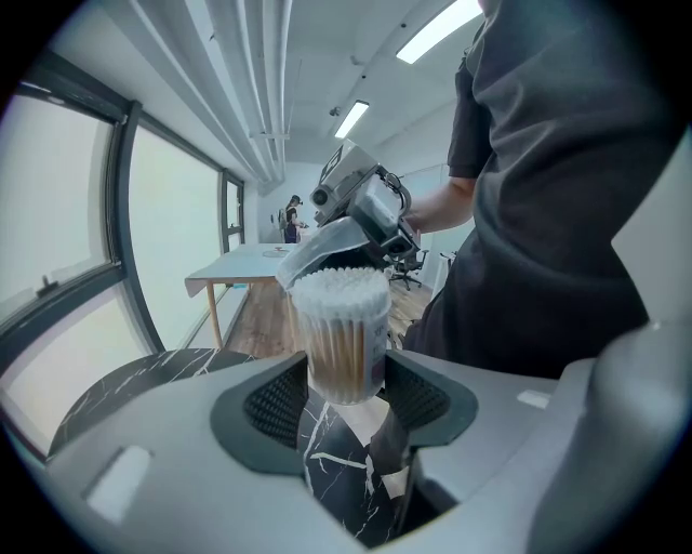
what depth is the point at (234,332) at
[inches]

Estimated at 57.3 in.

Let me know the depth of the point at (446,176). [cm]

Looks like 239.1 cm.

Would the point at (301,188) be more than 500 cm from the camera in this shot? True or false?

False

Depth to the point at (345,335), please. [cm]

7.5 cm.

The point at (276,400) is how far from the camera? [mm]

The depth is 60 mm.

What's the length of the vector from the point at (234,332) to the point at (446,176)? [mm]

Approximately 3886 mm.

